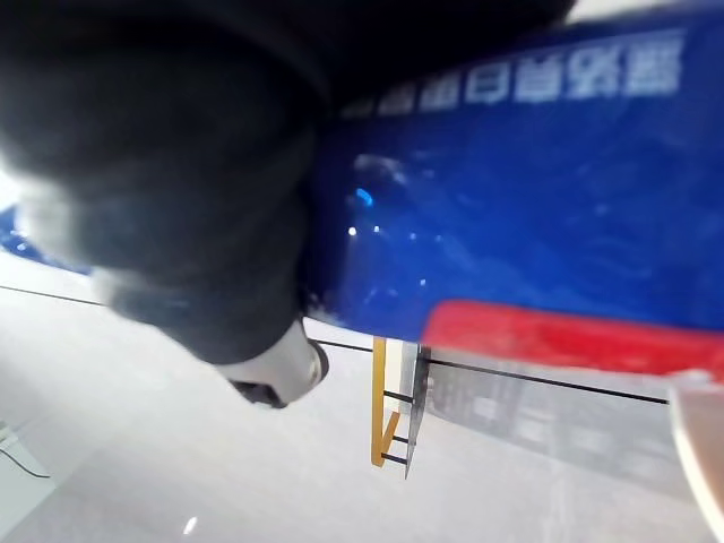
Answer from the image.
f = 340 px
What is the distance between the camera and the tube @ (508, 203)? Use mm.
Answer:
58
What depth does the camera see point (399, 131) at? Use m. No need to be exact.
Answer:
0.06
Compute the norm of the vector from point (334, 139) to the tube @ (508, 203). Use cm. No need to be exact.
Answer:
3
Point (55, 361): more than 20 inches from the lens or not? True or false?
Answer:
True.
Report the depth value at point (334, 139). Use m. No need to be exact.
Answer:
0.07
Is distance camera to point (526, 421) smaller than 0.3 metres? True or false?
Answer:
False.
